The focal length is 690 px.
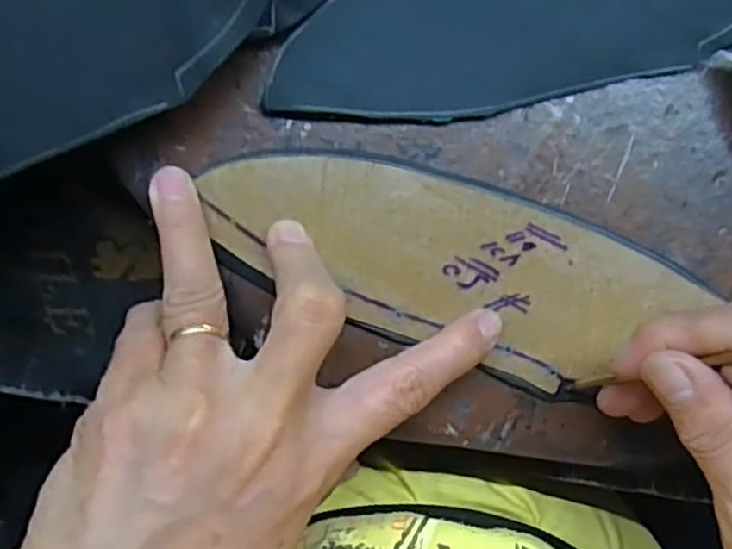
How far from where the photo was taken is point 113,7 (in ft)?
0.749

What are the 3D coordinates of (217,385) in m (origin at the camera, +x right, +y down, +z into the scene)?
(-0.041, 0.032, 0.209)

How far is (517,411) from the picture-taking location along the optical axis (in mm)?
259

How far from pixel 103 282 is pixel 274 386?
0.342 ft

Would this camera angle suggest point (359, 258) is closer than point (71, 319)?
Yes

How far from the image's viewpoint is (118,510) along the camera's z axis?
194 mm

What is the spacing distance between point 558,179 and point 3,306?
0.210m

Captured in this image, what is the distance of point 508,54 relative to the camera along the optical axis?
0.249m

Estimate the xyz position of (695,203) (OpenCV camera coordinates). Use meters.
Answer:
(0.129, -0.028, 0.254)

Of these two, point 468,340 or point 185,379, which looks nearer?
point 185,379

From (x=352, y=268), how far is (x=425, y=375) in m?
0.049

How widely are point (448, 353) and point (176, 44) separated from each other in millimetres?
131

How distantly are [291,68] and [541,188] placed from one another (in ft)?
0.321

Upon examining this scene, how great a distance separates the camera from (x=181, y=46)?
234 millimetres

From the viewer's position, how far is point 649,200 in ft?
0.834

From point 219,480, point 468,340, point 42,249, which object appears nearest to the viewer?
point 219,480

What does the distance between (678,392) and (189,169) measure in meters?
0.177

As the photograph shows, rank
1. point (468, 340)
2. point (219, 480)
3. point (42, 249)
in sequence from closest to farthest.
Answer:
point (219, 480)
point (468, 340)
point (42, 249)

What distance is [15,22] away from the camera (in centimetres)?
22.6

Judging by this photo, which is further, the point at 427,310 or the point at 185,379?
the point at 427,310

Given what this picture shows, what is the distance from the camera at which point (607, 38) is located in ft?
0.822

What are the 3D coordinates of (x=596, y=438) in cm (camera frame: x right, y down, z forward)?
(9.1, 6.5, 25.8)

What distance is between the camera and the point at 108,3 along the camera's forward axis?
228mm
